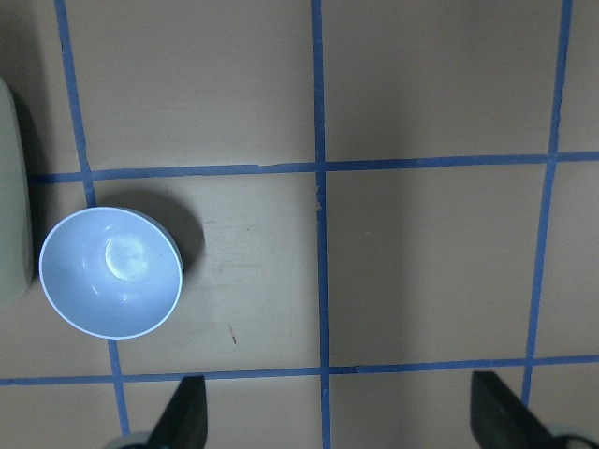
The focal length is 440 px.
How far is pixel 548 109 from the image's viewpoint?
44.1 centimetres

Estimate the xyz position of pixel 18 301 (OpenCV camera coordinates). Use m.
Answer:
(-0.328, 0.089, 0.495)

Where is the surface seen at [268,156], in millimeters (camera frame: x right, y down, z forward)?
(-40, -69, 453)

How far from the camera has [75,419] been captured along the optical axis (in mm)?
541

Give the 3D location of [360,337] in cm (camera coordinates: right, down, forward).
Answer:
(6.3, 13.5, 51.7)

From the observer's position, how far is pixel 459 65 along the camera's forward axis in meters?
0.428

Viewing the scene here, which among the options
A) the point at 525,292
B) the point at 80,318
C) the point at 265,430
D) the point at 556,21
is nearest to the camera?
the point at 556,21

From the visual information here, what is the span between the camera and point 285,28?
41.5cm

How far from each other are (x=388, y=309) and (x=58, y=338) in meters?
0.387

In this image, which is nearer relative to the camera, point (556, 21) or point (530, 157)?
point (556, 21)

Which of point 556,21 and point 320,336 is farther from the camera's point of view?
point 320,336

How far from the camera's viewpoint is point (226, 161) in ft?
1.488

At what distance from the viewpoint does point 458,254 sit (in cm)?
48.9

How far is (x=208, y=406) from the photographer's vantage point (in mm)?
538

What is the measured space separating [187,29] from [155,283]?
0.865 feet

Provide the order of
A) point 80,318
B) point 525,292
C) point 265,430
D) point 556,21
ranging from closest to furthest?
1. point 556,21
2. point 80,318
3. point 525,292
4. point 265,430

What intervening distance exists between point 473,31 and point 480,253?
232mm

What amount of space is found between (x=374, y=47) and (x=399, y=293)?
0.871 ft

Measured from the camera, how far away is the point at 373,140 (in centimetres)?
45.0

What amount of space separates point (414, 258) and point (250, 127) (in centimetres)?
22.8

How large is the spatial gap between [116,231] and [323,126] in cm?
24.3

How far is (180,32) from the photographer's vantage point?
0.415 metres

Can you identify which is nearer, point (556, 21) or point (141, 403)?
point (556, 21)
